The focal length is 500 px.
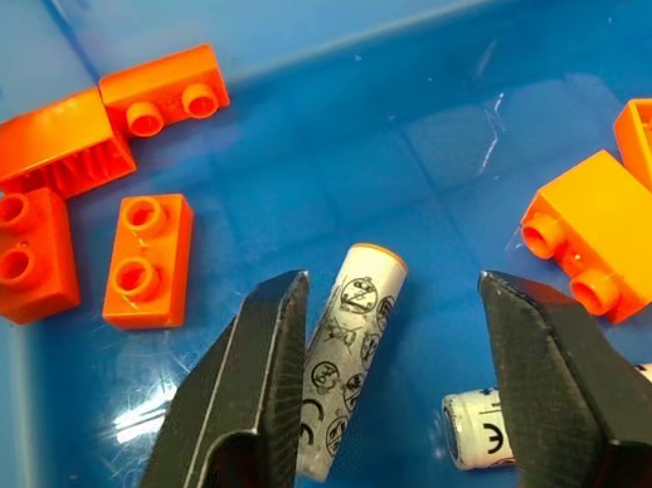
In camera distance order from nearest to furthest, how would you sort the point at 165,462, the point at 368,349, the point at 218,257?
the point at 165,462 → the point at 368,349 → the point at 218,257

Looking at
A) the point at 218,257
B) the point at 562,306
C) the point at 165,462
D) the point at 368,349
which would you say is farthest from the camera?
the point at 218,257

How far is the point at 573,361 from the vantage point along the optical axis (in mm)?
68

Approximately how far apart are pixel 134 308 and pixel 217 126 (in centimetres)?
6.4

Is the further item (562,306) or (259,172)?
(259,172)

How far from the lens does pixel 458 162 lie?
0.471 ft

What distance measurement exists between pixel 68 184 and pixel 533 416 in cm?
12.9

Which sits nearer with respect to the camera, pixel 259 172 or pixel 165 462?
pixel 165 462

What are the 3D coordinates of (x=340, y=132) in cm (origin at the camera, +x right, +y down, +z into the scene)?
(0.4, -3.3, 15.0)

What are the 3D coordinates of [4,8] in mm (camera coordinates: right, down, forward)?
(-79, -58, 120)

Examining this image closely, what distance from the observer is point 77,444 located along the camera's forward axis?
11.2 cm

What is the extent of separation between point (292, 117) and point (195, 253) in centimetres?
5.2

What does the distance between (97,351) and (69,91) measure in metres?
0.08

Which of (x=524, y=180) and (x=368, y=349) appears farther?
(x=524, y=180)

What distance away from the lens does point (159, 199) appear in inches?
5.09

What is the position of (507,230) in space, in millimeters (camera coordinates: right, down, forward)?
(48, -3, 133)

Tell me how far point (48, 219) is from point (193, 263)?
0.04 m

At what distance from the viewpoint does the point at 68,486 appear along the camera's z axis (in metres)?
0.11

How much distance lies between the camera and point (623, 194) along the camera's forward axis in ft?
0.38

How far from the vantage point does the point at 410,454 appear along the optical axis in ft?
0.35

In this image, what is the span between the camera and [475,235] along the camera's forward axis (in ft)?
0.43

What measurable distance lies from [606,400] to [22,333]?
0.420 ft

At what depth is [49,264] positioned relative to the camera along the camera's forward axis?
0.12 m
